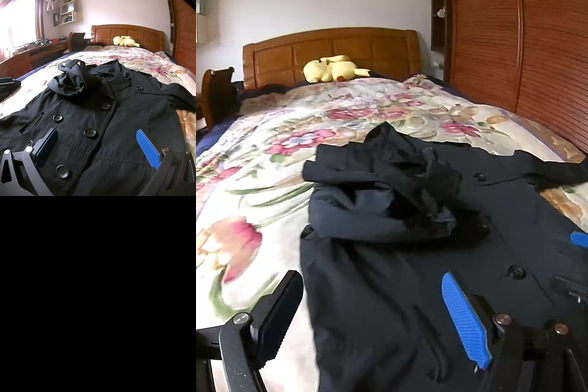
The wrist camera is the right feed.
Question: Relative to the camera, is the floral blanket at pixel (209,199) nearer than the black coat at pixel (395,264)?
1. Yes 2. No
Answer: 2

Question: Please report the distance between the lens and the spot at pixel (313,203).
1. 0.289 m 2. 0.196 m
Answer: 1

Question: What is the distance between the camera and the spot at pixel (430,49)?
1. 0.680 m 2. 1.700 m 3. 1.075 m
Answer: 2

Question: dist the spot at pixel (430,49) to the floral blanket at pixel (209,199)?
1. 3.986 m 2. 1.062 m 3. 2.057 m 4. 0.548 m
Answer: 3

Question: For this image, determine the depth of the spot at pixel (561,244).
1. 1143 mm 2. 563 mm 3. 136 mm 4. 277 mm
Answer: 4

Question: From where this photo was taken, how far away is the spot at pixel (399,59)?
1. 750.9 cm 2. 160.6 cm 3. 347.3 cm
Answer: 2

